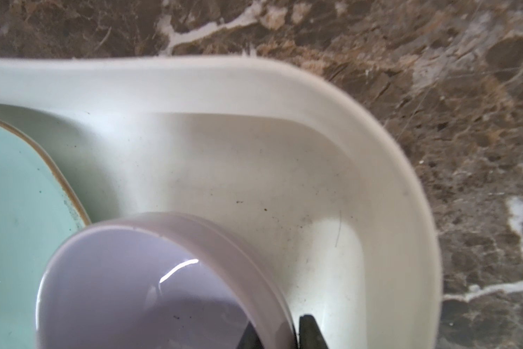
end effector to the pale teal plate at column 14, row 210 axial (centimeters) = 9.0
the pale teal plate left-right offset relative to the gripper (centimeters; positive means right) = -19.5
